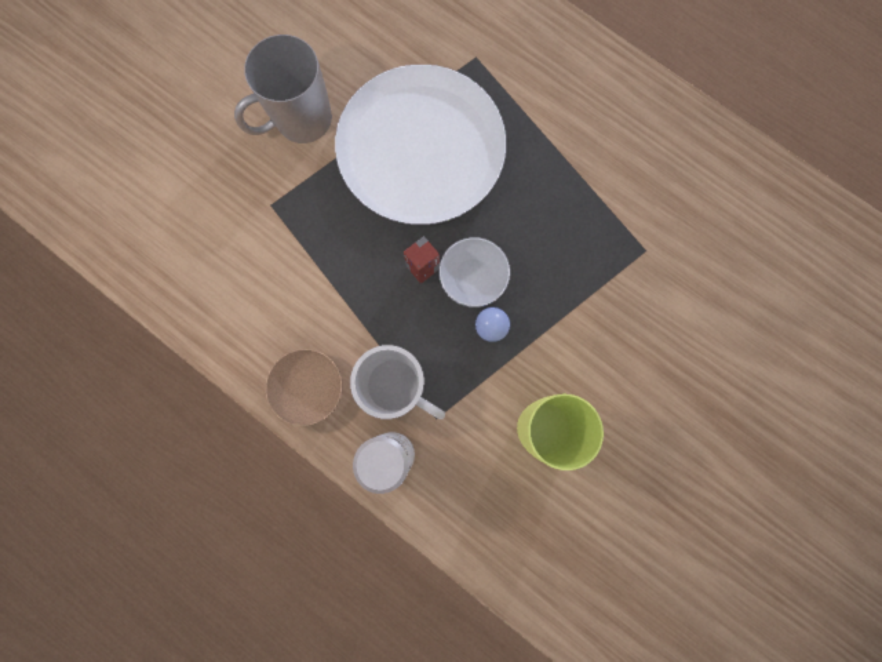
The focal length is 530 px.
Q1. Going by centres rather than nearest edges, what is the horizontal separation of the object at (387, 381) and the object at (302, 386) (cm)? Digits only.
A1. 10.1

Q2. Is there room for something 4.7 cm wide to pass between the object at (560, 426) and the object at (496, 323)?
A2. yes

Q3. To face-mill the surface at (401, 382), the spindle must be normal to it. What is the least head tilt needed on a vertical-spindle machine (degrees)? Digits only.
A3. 0

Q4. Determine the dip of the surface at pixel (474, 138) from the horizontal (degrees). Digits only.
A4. 0

